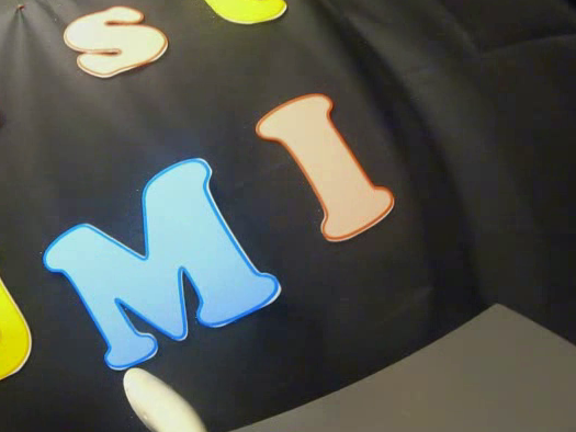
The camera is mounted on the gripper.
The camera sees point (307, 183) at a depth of 25.7in.
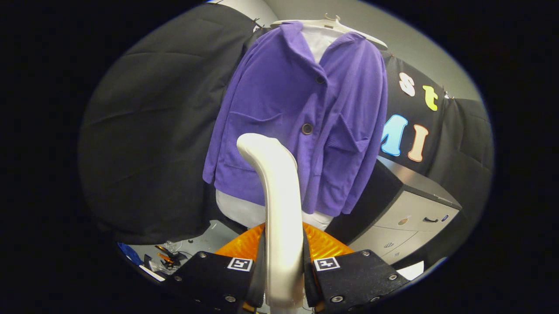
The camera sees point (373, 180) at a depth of 15.4in.
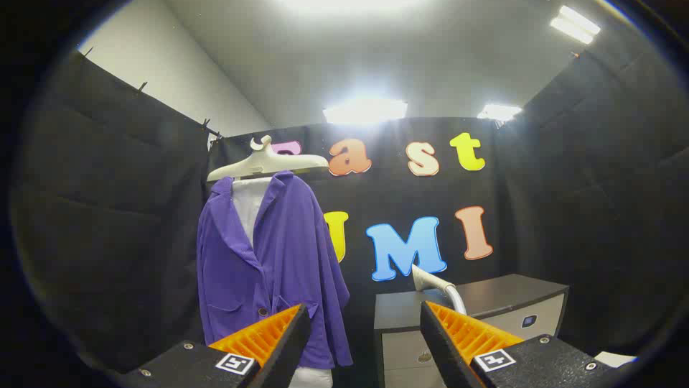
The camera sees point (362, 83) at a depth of 97.8in.
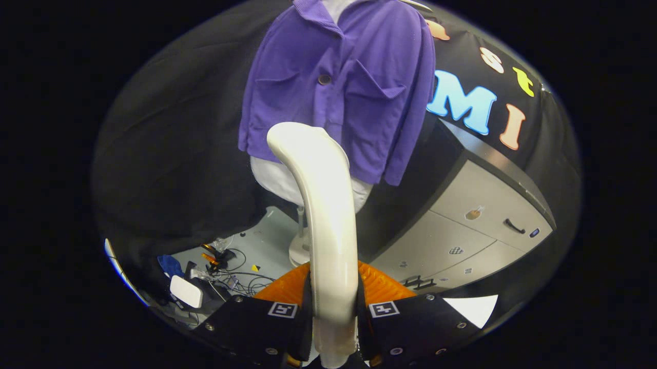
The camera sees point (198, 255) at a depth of 38.6in.
